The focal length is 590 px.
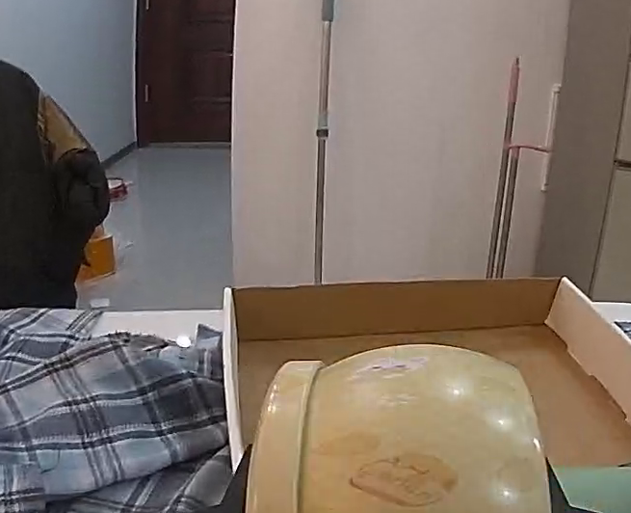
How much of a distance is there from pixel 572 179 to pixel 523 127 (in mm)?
255

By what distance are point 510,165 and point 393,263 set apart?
20.23 inches

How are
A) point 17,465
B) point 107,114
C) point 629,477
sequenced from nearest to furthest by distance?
point 629,477 → point 17,465 → point 107,114

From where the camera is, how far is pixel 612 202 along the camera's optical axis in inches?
48.04

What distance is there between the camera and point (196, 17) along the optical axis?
157.07 inches

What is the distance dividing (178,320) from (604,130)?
1.188m

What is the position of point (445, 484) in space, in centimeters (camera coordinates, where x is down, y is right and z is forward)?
(3.0, 1.7, 7.2)

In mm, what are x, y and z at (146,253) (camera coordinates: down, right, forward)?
(-22, -723, 2469)

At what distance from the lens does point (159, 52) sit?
4.104m

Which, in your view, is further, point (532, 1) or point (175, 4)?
point (175, 4)

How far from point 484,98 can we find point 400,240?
49.4 cm

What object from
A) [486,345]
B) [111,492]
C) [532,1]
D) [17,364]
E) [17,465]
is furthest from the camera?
[532,1]

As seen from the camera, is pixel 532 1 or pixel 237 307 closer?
pixel 237 307

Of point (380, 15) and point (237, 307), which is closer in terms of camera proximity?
point (237, 307)

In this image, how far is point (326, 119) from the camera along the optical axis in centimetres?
163.9

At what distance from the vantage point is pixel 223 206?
3.023m

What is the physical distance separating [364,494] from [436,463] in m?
0.011

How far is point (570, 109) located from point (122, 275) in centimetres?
171.7

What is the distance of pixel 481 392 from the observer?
3.33 inches

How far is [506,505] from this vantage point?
71 mm

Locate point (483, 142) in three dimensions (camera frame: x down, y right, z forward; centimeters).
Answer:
(-33.8, 47.9, 165.3)

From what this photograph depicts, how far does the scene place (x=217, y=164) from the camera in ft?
12.535

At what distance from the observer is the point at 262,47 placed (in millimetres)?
1599
